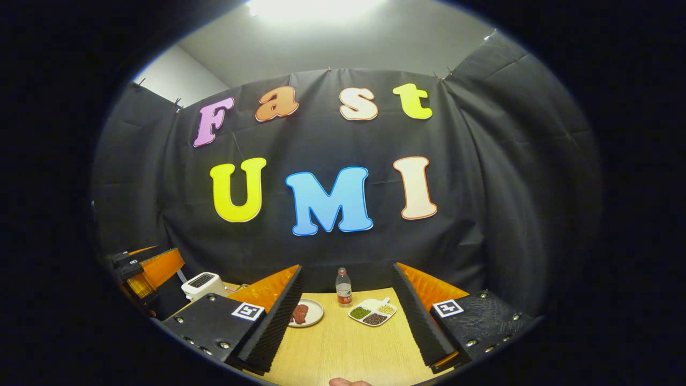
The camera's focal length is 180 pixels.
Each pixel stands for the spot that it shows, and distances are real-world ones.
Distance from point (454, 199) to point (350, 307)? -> Approximately 703 mm
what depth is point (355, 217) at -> Approximately 699 mm
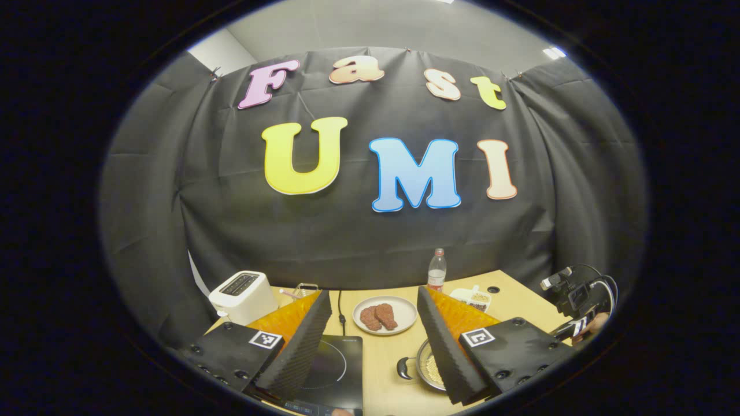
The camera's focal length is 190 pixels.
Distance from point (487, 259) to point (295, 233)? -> Approximately 806 mm
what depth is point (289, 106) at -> Approximately 610 mm
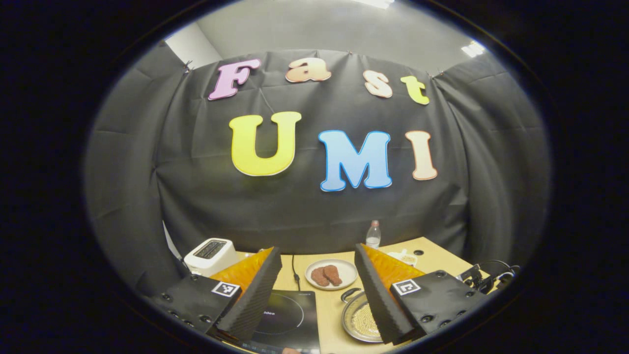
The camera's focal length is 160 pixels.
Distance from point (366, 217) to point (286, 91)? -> Approximately 804 mm
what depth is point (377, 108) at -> Approximately 693 mm
